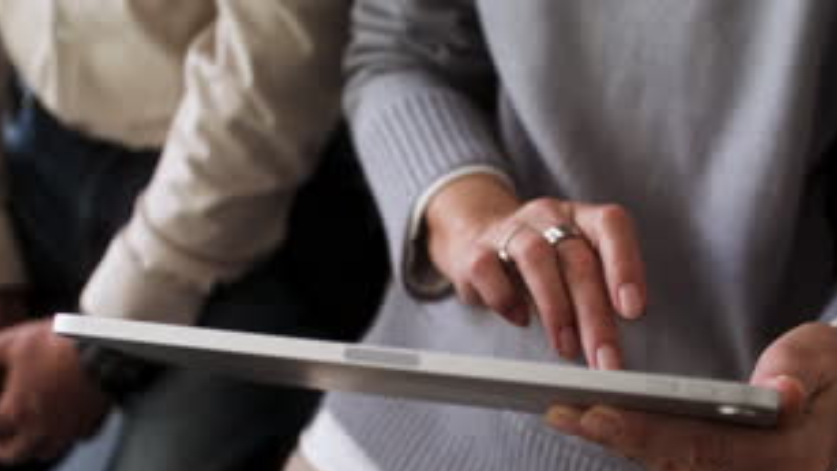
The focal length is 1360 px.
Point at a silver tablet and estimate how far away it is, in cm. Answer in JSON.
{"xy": [421, 374], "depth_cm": 50.1}
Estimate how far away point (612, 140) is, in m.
0.719
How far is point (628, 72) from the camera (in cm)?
69.7
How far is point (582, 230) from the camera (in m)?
0.625
